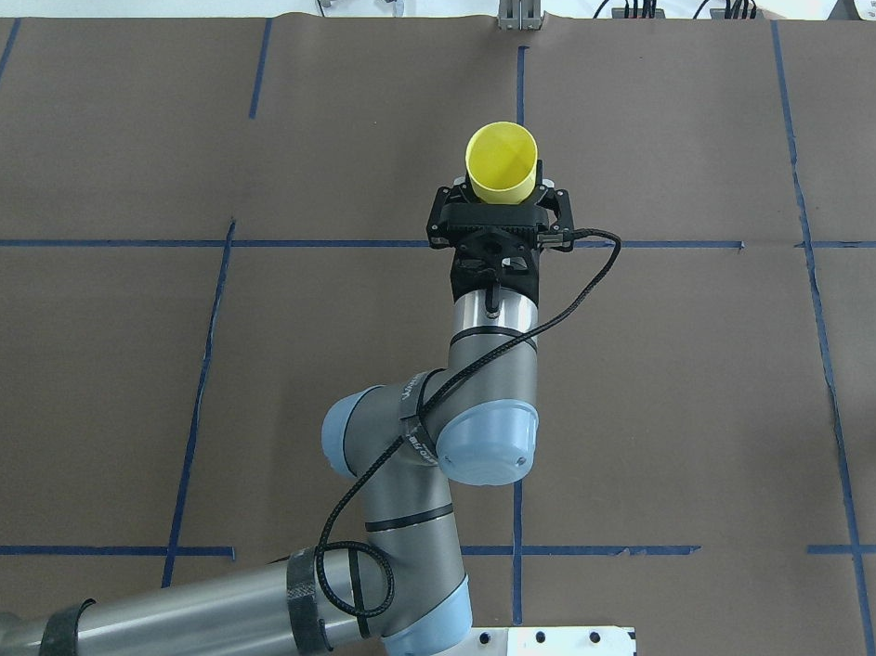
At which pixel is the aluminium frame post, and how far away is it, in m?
(519, 8), 0.992 m
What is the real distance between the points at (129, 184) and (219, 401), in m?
0.366
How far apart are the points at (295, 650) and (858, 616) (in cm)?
60.3
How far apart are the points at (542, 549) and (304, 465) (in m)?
0.305
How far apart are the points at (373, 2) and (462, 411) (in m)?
0.988
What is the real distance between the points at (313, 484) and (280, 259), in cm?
31.1
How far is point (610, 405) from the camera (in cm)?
82.0
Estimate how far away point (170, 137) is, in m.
0.951
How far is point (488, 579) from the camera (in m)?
0.745
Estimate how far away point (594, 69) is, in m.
1.006
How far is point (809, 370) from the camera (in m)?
0.833
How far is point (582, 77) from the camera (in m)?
0.996
